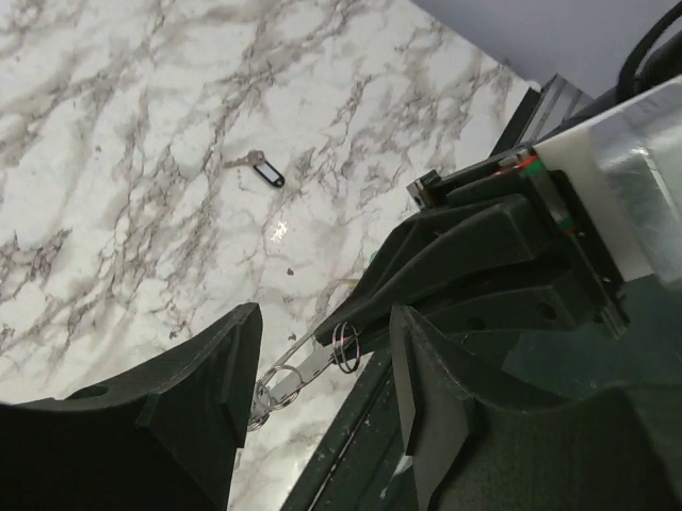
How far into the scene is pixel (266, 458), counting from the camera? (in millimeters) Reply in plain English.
Pixel (266, 458) sits 467 millimeters from the camera.

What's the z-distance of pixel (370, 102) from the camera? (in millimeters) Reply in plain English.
In this image, the depth of pixel (370, 102) is roughly 584 millimeters.

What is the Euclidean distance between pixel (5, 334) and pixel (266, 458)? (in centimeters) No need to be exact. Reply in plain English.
Straight-line distance, pixel (5, 334) to pixel (266, 458): 31 centimeters.

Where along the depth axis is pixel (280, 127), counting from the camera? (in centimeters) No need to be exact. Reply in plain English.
The z-distance from the camera to pixel (280, 127) is 55 centimeters.

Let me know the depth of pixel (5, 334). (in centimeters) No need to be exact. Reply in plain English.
The estimated depth of pixel (5, 334) from the camera is 44 centimeters.

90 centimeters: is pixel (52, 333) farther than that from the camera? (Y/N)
N

